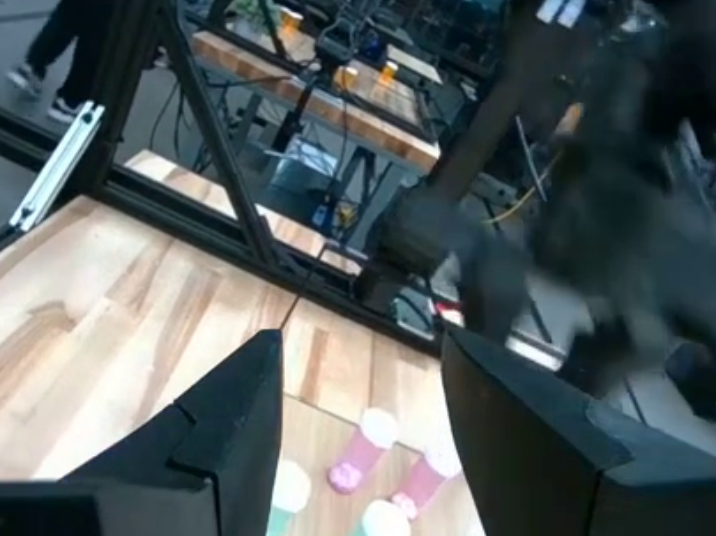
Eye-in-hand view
### What is the depth gap between the gripper fingertips and the pink bottle at [373, 439], along the approach direction only? A rough figure will do.
approximately 215 mm

### Is the white cap at [292, 478] to the gripper's left or to its right?
left

### How much does the wrist need to advance for the fingertips to be even with the white cap at [292, 478]? A rough figure will do.
approximately 152 mm

